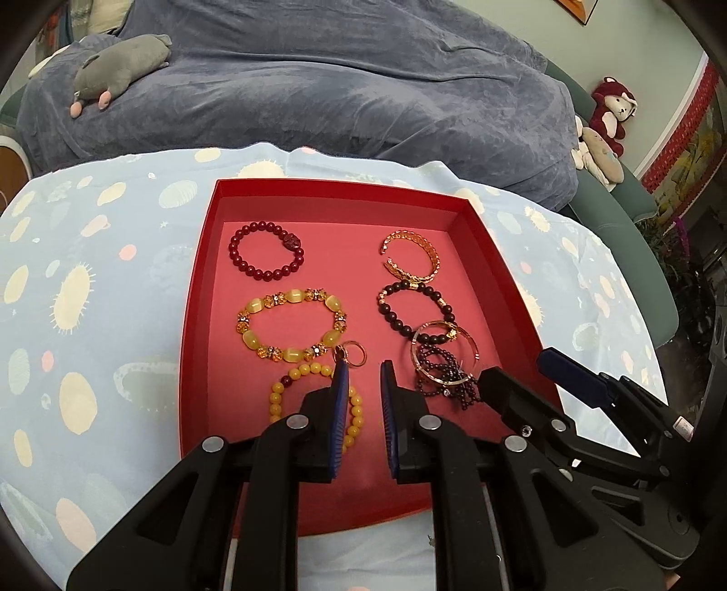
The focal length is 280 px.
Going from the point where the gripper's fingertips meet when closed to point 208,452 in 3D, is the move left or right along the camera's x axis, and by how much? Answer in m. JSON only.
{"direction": "left", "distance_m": 0.043}

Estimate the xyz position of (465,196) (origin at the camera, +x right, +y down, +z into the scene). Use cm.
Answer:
(13.0, -12.6, 32.6)

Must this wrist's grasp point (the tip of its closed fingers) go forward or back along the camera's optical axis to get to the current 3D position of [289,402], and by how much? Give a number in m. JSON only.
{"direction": "forward", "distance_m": 0.035}

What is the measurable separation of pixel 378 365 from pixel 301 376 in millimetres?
56

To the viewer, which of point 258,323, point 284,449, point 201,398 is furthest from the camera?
point 258,323

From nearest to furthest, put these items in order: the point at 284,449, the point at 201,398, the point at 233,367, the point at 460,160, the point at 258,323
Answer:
the point at 284,449 < the point at 201,398 < the point at 233,367 < the point at 258,323 < the point at 460,160

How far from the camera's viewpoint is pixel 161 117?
19.25 inches

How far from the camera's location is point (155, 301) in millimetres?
172

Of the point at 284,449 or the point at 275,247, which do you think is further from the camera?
the point at 275,247

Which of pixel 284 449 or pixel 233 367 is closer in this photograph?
pixel 284 449

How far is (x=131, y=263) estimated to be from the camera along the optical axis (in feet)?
0.588

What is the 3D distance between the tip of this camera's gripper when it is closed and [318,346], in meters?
0.064

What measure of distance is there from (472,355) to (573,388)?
10.0 cm

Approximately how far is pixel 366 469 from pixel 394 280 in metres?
0.155

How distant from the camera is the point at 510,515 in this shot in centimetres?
4.7

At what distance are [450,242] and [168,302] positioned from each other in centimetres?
27.4

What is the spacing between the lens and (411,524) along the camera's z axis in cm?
13.7

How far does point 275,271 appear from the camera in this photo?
0.682 ft

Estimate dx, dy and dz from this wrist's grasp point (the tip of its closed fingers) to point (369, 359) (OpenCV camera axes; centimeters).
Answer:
(0.4, 1.1, 6.6)

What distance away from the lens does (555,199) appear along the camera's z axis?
0.918 meters

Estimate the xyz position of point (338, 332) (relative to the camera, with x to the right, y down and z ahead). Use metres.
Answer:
(-0.018, 0.026, 0.195)

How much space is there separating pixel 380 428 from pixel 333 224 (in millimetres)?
183

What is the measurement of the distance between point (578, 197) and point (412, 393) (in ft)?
4.310

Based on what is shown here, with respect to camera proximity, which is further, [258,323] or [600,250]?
[600,250]

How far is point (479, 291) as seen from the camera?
25.4cm

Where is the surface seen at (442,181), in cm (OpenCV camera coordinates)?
(10.5, -15.2, 34.3)

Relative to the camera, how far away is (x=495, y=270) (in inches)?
9.16
